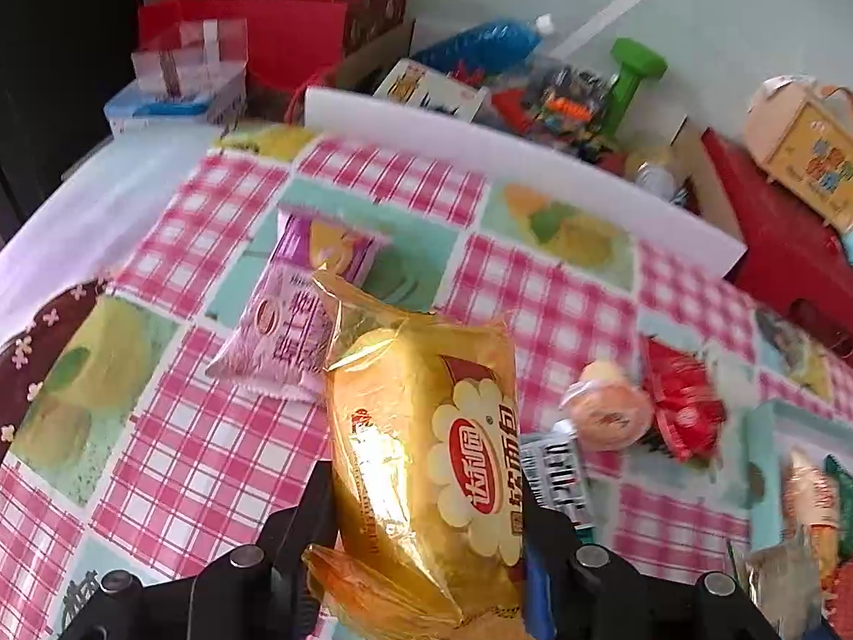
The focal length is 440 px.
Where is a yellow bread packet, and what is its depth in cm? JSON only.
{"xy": [425, 576], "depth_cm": 8.1}
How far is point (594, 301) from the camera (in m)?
0.267
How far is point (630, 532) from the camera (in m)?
0.202
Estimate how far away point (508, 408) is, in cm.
10.0
